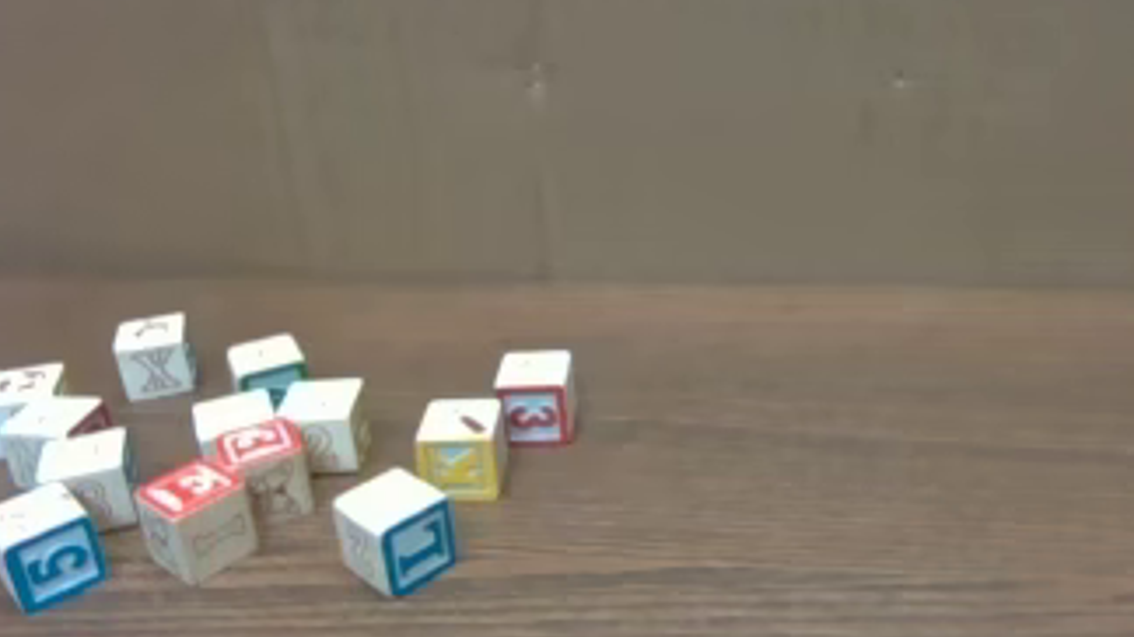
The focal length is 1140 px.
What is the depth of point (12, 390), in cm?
49.5
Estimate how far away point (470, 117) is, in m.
0.616
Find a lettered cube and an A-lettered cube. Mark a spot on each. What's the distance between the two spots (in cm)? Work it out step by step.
Lettered cube: pixel (194, 505), depth ≈ 40.5 cm
A-lettered cube: pixel (43, 551), depth ≈ 40.2 cm
Offset in the image plane ≈ 5.5 cm
Depth offset = 40.5 − 40.2 = 0.3 cm
Distance = √(offset in the image plane² + depth offset²) = √(5.5² + 0.3²) = 5.5 cm
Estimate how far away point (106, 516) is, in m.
0.437
